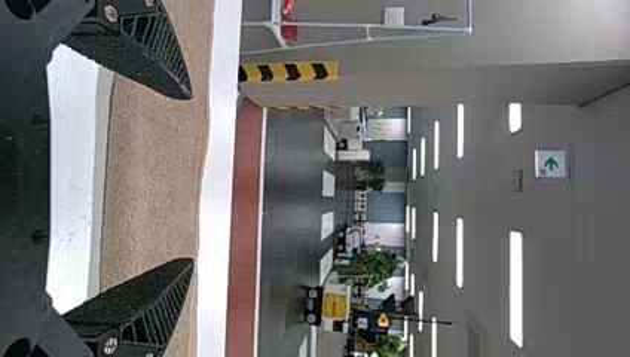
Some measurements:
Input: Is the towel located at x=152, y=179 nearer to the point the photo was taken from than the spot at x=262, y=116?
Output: yes
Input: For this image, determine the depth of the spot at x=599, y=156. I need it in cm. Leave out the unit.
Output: 234.3
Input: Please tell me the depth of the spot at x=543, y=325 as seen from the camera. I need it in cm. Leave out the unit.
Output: 306.4
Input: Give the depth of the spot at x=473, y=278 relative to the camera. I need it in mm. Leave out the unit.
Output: 5244
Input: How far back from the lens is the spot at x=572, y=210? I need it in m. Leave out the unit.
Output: 2.652
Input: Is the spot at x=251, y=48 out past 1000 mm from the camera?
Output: yes
